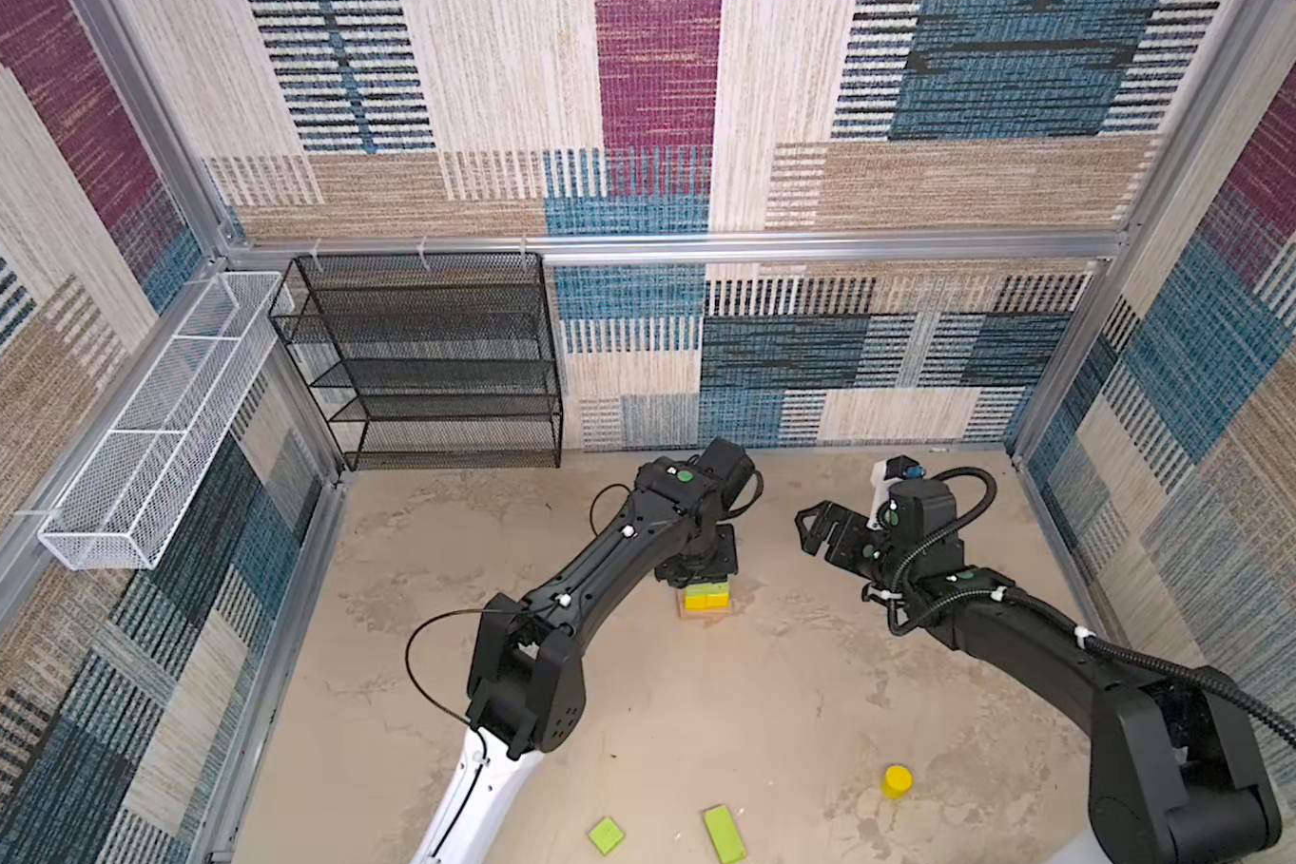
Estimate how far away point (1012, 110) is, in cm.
84.5
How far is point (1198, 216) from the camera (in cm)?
85.8
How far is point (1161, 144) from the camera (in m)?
0.874
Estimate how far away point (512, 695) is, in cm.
62.2
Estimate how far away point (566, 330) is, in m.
1.088
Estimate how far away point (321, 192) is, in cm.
90.6
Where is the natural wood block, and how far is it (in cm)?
(685, 612), 102.3 cm
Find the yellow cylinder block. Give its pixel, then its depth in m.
(899, 779), 0.859 m
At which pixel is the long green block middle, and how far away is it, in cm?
(725, 834), 83.5 cm
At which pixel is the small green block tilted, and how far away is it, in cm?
(606, 834), 83.4 cm
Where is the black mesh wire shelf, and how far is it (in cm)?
(422, 359), 112.0 cm
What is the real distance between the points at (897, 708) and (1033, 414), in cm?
58.4
